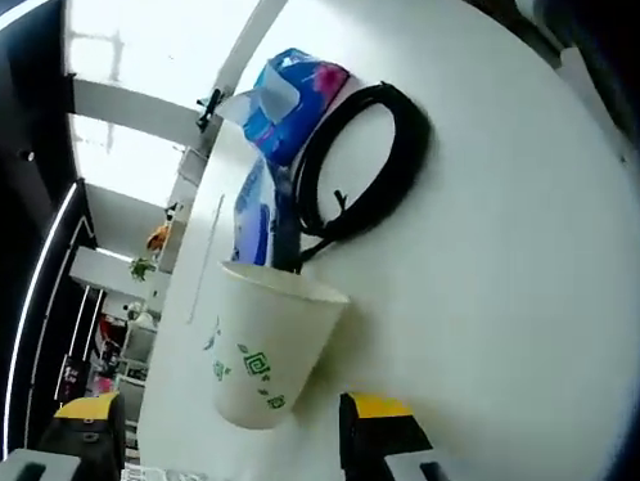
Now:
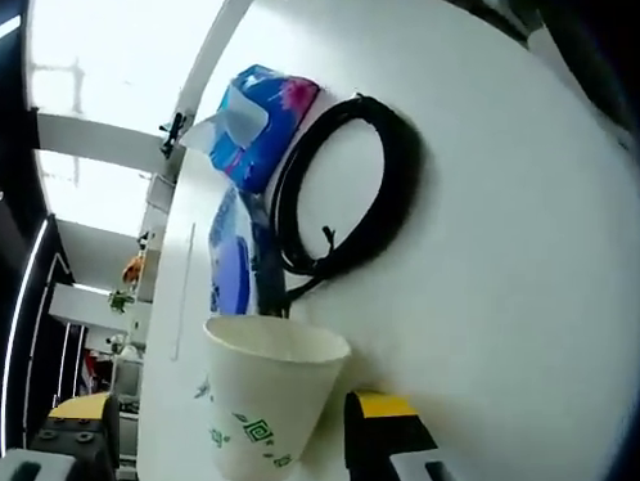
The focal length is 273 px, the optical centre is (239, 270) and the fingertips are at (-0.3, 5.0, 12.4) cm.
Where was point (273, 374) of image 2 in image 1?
[277, 308]
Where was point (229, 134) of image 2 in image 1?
[262, 109]
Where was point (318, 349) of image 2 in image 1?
[320, 295]
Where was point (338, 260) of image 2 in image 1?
[346, 221]
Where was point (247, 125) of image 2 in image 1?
[279, 102]
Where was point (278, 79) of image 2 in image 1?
[312, 62]
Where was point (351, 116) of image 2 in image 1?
[373, 101]
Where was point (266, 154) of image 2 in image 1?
[295, 131]
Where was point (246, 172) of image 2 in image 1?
[274, 145]
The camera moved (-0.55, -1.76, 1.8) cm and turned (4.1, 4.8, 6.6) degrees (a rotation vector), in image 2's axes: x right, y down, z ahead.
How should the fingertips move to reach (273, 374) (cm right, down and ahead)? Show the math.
Same point in image 1: (277, 308)
Lens distortion: too large to triangulate
Estimated depth ≈ 10.0 cm
Right of the camera ≈ 1.4 cm
Down from the camera ≈ 4.0 cm
Offset = (right, down, depth) − fingertips = (1.4, 4.0, 10.0) − (-0.3, 5.0, 12.4) = (1.7, -1.0, -2.4) cm
Would the fingertips close on that exact spot? maybe
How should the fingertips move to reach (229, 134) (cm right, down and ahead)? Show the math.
Same point in image 1: (262, 109)
Lens distortion: too large to triangulate
Estimated depth ≈ 25.1 cm
Right of the camera ≈ -1.0 cm
Down from the camera ≈ -13.7 cm
Offset = (right, down, depth) − fingertips = (-1.0, -13.7, 25.1) − (-0.3, 5.0, 12.4) = (-0.7, -18.7, 12.7) cm
Would the fingertips close on that exact spot? no
